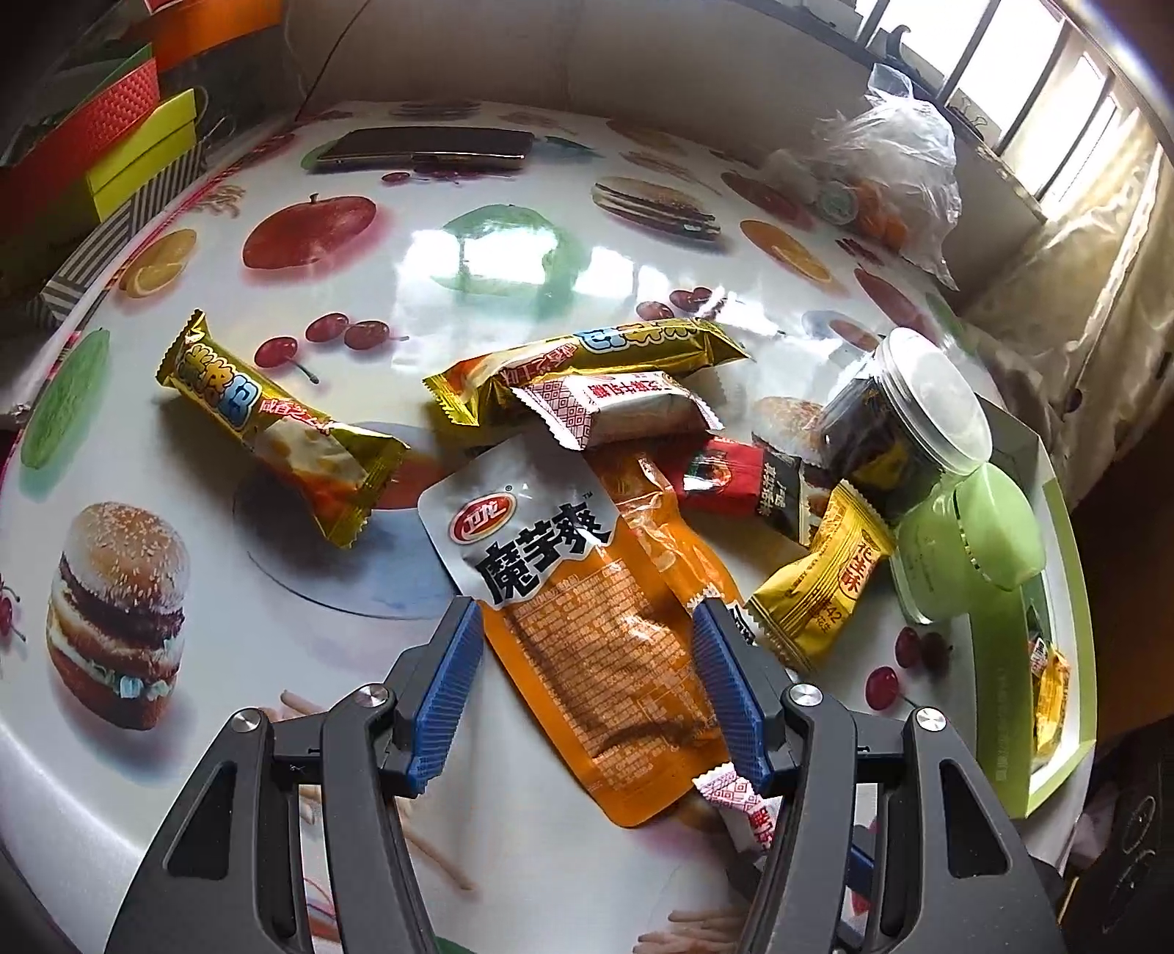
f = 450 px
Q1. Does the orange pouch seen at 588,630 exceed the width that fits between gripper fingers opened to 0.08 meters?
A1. no

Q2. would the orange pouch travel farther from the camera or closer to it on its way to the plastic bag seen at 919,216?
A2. farther

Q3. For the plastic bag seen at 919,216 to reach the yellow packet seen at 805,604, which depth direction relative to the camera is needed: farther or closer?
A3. closer

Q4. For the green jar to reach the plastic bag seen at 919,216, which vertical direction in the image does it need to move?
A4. up

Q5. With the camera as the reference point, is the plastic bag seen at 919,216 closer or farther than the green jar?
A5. farther

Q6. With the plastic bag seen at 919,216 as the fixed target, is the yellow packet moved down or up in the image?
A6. up

